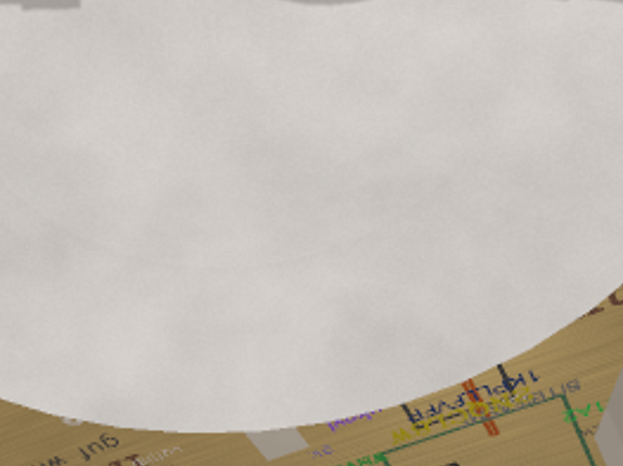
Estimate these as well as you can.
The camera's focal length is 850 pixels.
<question>i need the depth for the plate at (x=223, y=17)</question>
<answer>188 mm</answer>
<question>Depth of point (x=152, y=277) from the viewer?</question>
<answer>238 mm</answer>
<question>Range to point (x=209, y=13)?</question>
<answer>187 mm</answer>
